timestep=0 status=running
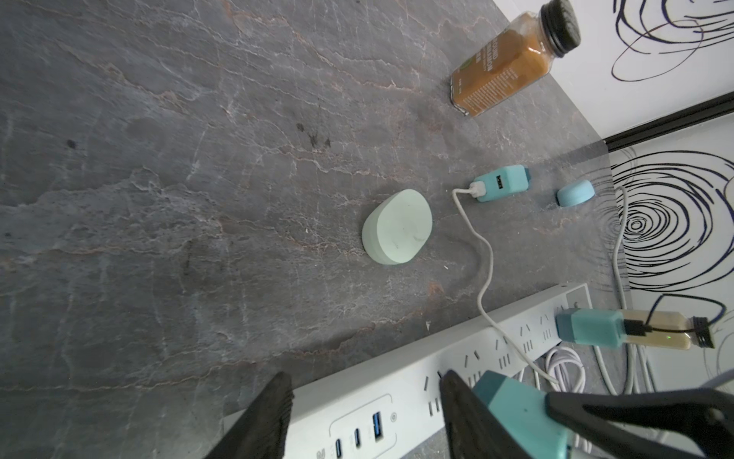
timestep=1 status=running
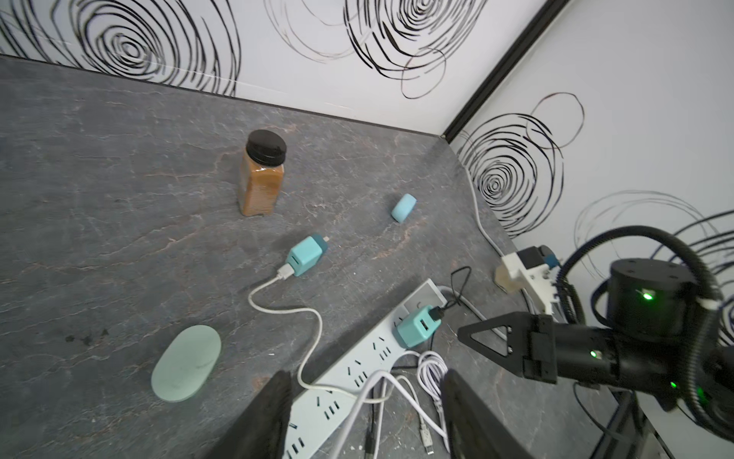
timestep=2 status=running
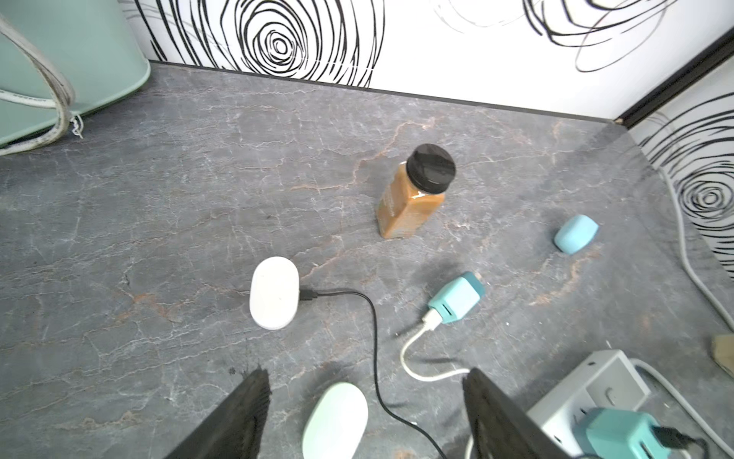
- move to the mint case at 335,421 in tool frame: Left by 22 millimetres / down by 122 millimetres / forward by 52 millimetres.
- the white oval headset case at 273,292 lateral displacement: Left by 79 millimetres.
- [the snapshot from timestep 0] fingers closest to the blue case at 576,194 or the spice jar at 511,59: The spice jar.
